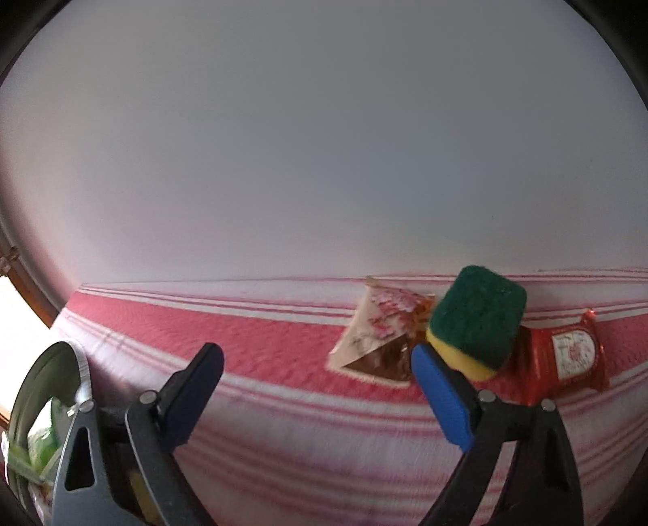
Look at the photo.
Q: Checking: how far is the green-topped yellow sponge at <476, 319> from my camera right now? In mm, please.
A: 127 mm.
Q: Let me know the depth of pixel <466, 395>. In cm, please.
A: Roughly 6.7 cm from the viewpoint.
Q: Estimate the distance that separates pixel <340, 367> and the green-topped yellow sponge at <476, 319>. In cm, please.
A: My estimate is 8.9 cm.
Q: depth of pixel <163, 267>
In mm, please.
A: The depth is 277 mm.
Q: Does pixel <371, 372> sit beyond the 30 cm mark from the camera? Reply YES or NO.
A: NO
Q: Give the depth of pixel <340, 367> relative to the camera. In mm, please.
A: Estimated at 145 mm.
